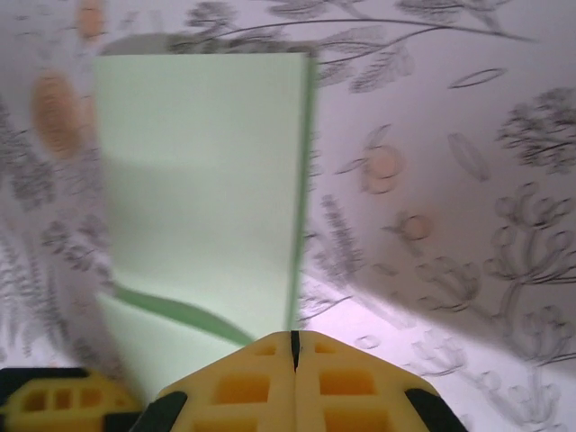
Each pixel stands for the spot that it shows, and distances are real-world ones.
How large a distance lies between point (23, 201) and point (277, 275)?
173 millimetres

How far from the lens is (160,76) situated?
0.131 meters

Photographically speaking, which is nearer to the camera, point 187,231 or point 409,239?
point 409,239

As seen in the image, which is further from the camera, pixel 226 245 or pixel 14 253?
pixel 14 253

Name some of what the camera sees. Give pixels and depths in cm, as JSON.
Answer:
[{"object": "paper", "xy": [208, 180], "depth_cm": 13.1}]

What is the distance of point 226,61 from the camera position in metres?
0.116

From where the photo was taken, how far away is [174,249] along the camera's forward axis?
0.148 m

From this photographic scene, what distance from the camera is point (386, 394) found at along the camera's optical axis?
0.062 m

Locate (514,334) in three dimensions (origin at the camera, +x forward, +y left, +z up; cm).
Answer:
(9.1, -5.9, -3.1)

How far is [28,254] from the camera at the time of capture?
21.4 cm

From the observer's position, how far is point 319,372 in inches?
2.75

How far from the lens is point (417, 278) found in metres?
0.101

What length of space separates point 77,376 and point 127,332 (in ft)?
0.113

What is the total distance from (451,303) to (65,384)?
18.2cm

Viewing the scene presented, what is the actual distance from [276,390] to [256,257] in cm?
6.7

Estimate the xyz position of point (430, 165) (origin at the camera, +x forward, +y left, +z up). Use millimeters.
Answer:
(93, -37, 13)

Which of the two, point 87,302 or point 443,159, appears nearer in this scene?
point 443,159

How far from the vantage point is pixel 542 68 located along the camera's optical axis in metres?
0.077
